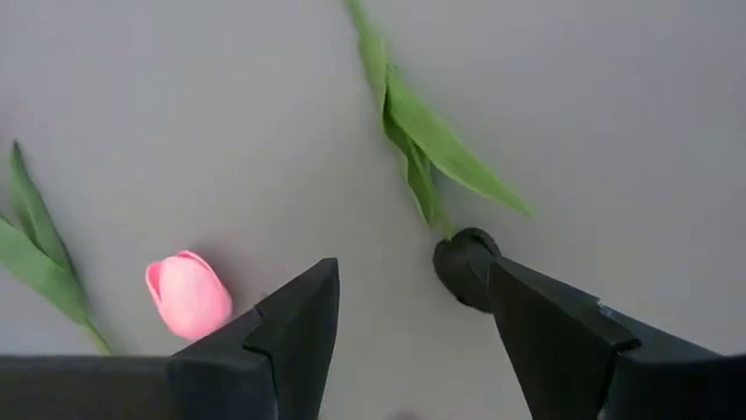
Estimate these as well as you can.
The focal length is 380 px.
(1) I need to know which of the green stem @ (x=94, y=334) and the pink tulip @ (x=188, y=291) is closer to the gripper fingertips.
Solution: the pink tulip
